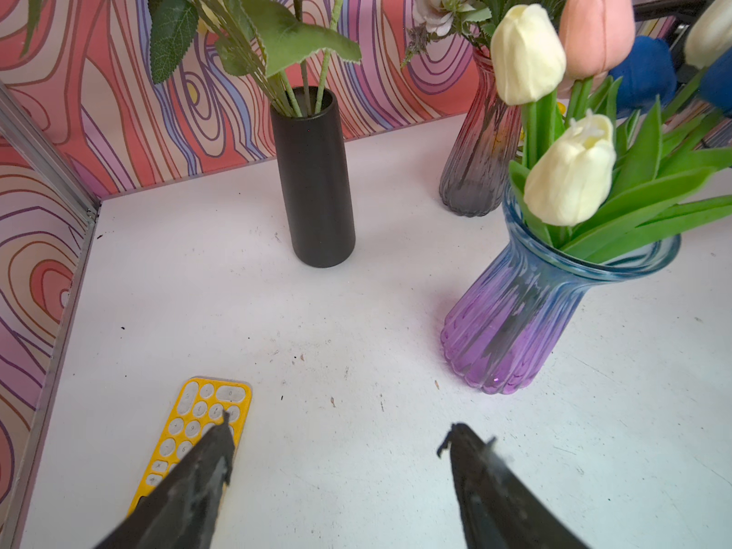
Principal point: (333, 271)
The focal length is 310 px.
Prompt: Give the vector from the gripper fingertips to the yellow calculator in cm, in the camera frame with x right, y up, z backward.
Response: -14.7, -8.9, -26.3

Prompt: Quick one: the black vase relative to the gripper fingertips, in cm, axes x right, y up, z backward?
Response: -2.9, 17.5, -22.0

